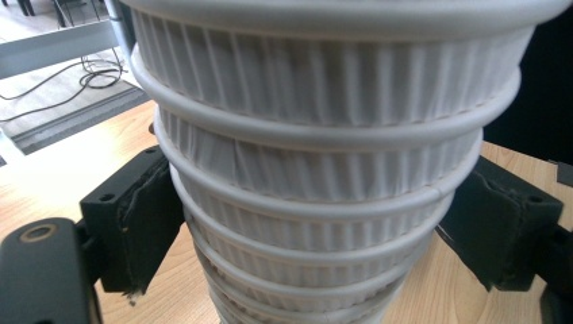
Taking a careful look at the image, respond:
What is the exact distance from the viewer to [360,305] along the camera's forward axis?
0.072 m

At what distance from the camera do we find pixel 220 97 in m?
0.038

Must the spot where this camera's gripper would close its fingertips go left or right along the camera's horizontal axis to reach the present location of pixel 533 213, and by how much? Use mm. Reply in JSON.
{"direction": "right", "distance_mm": 40}

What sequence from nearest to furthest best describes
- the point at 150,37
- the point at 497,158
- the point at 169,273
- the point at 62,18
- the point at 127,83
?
the point at 150,37
the point at 169,273
the point at 497,158
the point at 127,83
the point at 62,18

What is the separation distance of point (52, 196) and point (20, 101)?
1.831 meters

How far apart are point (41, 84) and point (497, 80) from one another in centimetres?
231.6

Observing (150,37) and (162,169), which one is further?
(162,169)

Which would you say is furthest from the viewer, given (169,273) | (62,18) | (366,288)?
(62,18)

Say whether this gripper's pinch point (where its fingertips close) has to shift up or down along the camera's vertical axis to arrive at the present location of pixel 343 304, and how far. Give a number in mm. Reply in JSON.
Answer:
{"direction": "down", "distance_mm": 32}

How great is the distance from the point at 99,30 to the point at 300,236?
6.164 feet

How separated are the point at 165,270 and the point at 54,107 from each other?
1836 millimetres

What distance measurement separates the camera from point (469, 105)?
0.129 ft

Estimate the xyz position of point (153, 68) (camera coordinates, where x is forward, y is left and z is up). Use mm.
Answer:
(41, 19, 13)

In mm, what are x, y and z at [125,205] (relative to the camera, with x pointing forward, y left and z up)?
(67, 37, -10)

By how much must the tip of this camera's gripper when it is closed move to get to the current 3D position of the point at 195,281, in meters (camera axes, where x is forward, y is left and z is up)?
(0.139, 0.088, -0.100)

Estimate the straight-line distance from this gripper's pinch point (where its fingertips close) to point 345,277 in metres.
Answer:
0.057

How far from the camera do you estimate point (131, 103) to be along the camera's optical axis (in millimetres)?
1666

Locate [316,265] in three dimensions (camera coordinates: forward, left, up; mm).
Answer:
(53, -5, -19)

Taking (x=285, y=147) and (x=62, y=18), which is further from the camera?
(x=62, y=18)

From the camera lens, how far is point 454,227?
7.6 centimetres

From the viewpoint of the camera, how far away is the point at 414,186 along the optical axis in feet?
0.151

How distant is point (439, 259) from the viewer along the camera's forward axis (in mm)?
270

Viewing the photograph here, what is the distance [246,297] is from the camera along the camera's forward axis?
2.83 inches

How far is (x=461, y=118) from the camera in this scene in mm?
39

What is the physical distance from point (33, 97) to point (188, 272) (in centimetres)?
201.0

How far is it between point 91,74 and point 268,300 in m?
2.234

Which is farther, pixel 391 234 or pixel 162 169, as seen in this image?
pixel 162 169
